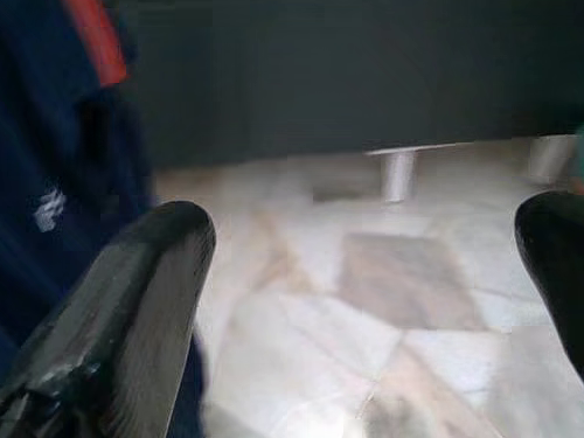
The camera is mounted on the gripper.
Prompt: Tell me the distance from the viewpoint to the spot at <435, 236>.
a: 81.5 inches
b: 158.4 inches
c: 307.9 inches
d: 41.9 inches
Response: d

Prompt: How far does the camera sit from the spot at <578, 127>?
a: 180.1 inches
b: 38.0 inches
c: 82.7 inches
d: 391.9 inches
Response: b

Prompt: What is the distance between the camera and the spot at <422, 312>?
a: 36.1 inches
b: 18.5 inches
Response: a

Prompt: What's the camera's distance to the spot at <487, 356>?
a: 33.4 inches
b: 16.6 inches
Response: a

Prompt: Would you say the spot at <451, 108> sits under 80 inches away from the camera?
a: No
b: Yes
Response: b

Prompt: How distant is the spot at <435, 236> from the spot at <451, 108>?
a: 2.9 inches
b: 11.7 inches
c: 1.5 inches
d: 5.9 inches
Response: b

